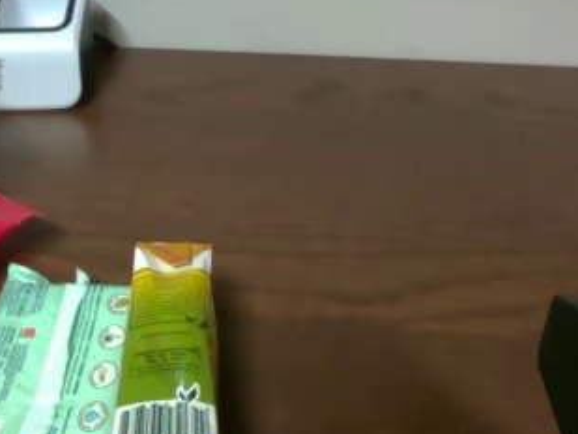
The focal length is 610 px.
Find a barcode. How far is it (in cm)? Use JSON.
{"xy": [169, 427], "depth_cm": 20.2}
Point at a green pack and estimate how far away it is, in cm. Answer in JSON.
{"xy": [25, 425], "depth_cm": 24.2}
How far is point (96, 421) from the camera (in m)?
0.242
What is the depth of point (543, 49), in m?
0.580
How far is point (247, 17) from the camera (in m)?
0.601
